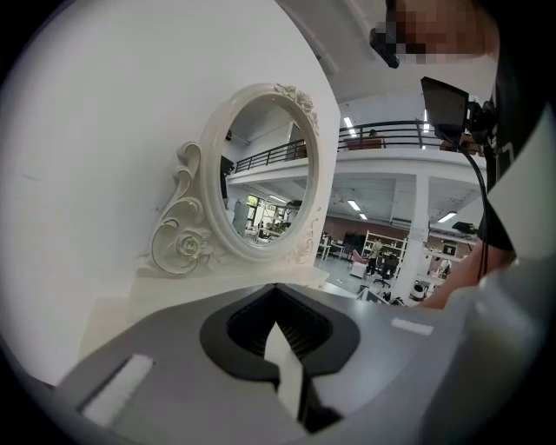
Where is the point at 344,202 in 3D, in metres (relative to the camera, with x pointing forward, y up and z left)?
(4.591, 0.659, -2.610)

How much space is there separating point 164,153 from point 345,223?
19.440ft

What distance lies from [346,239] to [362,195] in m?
2.080

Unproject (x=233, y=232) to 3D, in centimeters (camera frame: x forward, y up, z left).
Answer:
(34.8, -3.3, 11.4)

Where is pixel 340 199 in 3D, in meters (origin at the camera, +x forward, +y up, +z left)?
(4.460, 0.764, -2.396)

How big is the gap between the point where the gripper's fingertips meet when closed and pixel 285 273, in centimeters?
45.6

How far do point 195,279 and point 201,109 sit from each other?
0.455 meters

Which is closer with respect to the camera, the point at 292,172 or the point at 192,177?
the point at 192,177

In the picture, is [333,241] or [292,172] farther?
[333,241]

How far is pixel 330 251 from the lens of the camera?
5452 millimetres

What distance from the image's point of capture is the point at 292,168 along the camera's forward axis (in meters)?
3.494

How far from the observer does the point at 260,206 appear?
3.567 m

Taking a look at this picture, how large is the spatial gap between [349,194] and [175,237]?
487.0 cm

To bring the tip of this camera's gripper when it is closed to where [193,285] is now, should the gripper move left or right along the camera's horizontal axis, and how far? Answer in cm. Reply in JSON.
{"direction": "left", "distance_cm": 21.2}

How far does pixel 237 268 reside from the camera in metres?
0.390

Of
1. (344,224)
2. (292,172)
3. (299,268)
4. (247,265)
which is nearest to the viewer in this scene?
(247,265)

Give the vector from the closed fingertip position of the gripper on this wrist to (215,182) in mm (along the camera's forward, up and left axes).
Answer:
(181, 143, 149)

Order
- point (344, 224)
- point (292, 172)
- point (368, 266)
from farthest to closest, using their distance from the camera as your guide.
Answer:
point (344, 224)
point (368, 266)
point (292, 172)

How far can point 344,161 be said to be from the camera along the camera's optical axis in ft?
8.300

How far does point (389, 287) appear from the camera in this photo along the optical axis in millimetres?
3513

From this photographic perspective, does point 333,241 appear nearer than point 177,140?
No

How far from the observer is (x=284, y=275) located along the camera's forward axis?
0.513 metres

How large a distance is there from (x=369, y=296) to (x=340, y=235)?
569.8 centimetres

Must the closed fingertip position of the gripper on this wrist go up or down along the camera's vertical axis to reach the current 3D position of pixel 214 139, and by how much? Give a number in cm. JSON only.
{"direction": "up", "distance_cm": 24.5}

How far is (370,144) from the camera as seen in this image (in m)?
2.280

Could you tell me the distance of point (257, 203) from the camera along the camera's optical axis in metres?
3.580

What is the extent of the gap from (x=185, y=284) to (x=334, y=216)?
18.010ft
